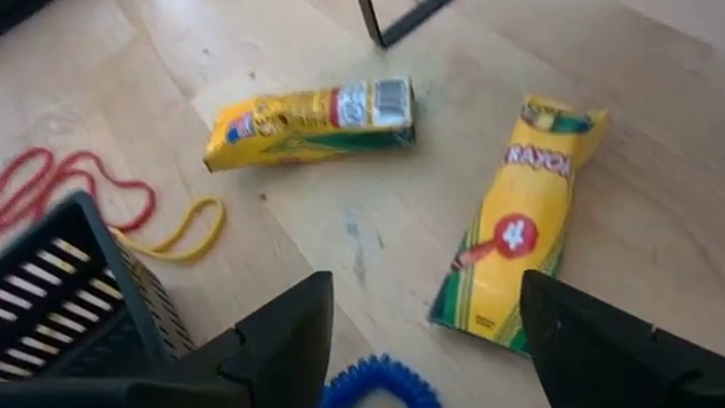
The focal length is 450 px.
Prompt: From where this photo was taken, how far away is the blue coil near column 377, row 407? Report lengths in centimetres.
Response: It's roughly 15.3cm from the lens.

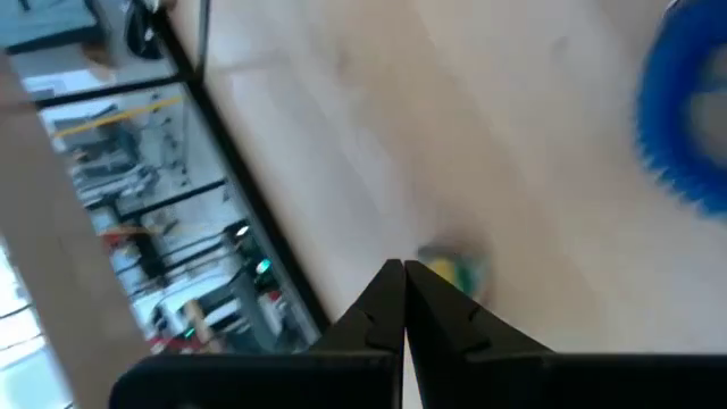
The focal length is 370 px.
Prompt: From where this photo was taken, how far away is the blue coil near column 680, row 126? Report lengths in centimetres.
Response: It's roughly 9.2cm from the lens.

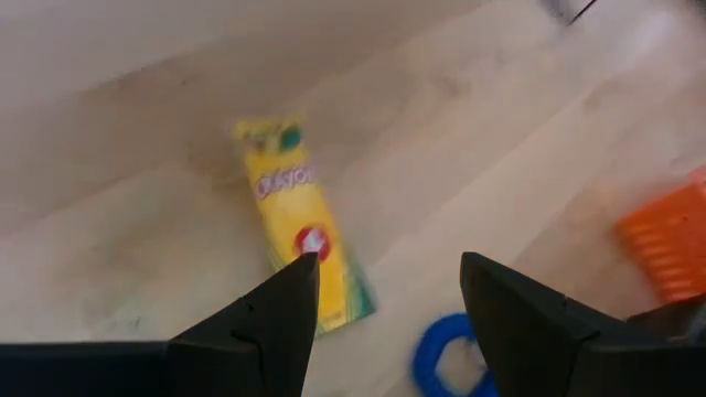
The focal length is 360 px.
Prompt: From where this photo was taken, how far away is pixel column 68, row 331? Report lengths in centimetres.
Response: It's roughly 12.7cm from the lens.

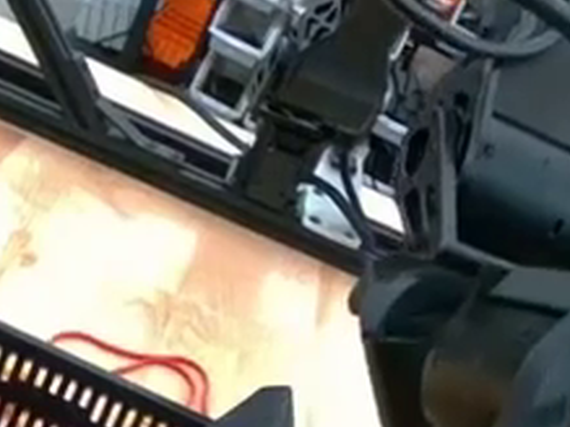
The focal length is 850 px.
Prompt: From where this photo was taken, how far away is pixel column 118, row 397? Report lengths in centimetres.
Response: It's roughly 36.2cm from the lens.

